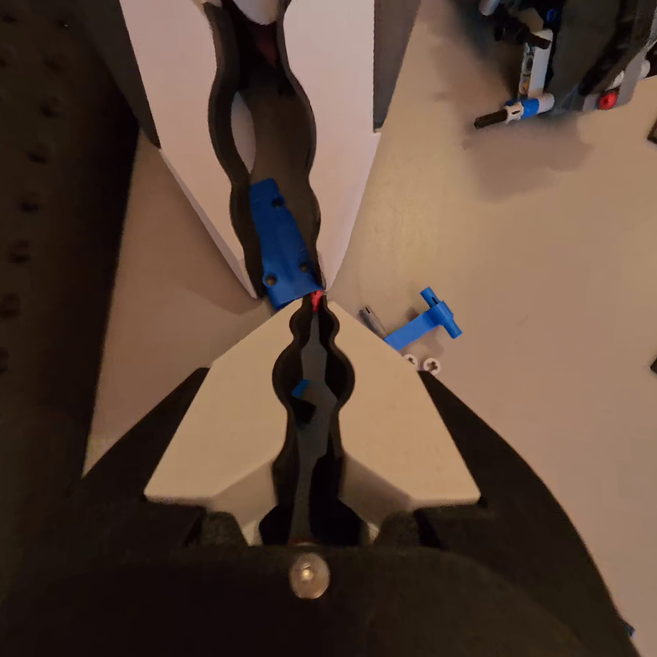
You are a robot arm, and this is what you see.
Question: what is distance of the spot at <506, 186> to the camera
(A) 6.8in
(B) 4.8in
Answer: A

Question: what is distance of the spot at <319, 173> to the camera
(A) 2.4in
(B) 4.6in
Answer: B

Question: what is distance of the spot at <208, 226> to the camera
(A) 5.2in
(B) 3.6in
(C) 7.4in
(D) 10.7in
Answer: A

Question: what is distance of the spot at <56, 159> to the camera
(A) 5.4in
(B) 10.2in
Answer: A

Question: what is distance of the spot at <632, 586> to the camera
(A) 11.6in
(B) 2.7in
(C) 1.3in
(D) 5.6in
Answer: D

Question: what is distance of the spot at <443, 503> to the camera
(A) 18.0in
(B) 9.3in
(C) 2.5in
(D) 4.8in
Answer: C

